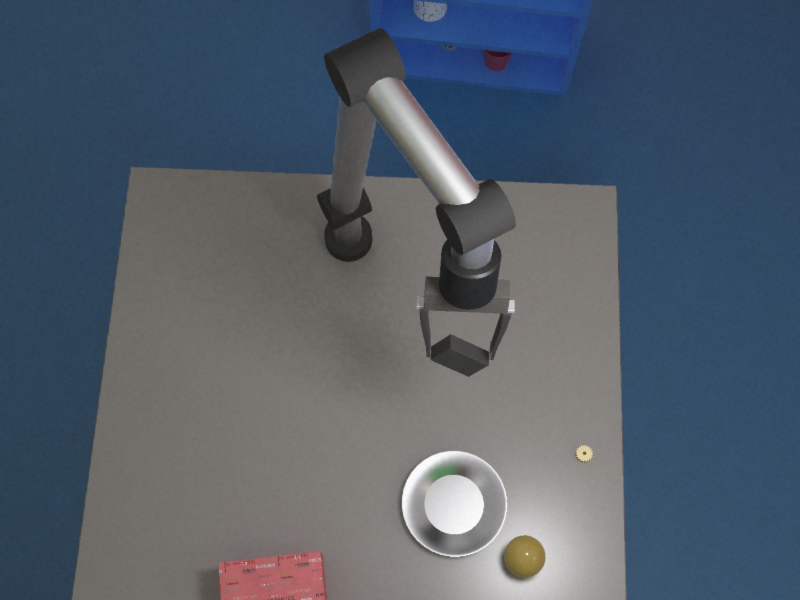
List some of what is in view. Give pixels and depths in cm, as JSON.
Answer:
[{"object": "plate", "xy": [454, 503], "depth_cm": 183.7}, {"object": "ball", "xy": [524, 556], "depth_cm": 174.8}]

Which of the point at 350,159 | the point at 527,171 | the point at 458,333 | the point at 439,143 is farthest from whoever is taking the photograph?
the point at 527,171

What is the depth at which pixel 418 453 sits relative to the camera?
1869 mm

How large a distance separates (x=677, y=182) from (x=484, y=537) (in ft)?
4.50

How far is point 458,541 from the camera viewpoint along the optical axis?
1.81 m

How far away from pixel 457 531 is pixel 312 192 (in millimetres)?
667

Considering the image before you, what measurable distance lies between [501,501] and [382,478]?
20.2 cm

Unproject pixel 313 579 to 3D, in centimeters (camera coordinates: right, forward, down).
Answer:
(-13.6, 173.8, 44.0)

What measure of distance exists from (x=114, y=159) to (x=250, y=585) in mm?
1484

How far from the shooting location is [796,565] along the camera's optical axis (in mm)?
2525

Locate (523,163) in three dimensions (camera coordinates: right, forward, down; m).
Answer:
(0.320, 2.862, -0.354)

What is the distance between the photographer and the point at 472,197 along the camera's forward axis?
126.3 centimetres

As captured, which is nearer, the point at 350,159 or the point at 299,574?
the point at 350,159

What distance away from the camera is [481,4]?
8.490 feet

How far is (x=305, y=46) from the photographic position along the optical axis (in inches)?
117.23

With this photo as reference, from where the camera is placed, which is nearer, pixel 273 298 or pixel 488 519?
pixel 488 519

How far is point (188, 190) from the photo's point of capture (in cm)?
203.1

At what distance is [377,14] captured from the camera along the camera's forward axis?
106.06 inches
